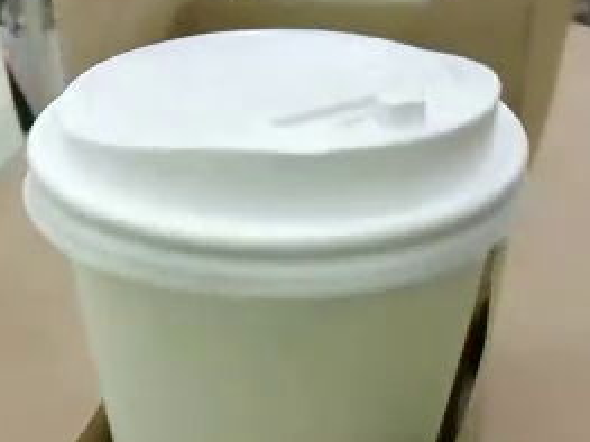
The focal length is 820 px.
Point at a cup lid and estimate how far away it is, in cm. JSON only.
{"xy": [259, 162], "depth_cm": 10.9}
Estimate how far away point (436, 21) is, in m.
0.172
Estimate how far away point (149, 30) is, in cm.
18.7
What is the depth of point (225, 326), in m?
0.122
